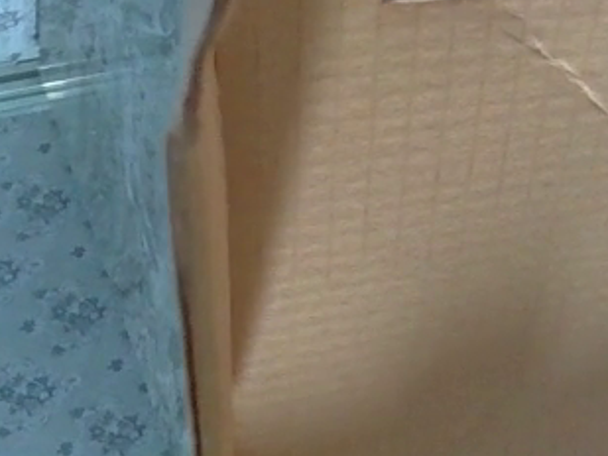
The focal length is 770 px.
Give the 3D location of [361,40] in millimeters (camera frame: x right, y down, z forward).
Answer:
(5, -19, 79)

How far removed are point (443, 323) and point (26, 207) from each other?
680 mm

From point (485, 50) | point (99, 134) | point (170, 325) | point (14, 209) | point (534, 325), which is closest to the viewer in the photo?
point (485, 50)

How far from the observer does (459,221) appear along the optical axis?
92 millimetres

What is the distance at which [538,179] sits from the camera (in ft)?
0.309

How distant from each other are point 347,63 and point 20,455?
24.84 inches

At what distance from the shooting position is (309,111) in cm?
8.1

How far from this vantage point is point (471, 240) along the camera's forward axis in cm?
9.4

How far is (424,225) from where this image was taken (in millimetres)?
91

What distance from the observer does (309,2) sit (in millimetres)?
76

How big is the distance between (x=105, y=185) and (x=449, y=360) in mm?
521

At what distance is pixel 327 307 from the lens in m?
0.091

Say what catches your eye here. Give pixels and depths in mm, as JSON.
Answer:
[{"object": "paper box", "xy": [530, 297], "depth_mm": 102}]

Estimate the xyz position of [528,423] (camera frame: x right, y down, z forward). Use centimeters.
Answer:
(3.2, 2.8, 11.3)

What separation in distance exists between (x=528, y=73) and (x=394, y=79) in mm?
16

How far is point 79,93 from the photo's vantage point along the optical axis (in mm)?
587

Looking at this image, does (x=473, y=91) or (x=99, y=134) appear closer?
(x=473, y=91)

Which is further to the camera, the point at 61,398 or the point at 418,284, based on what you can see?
the point at 61,398
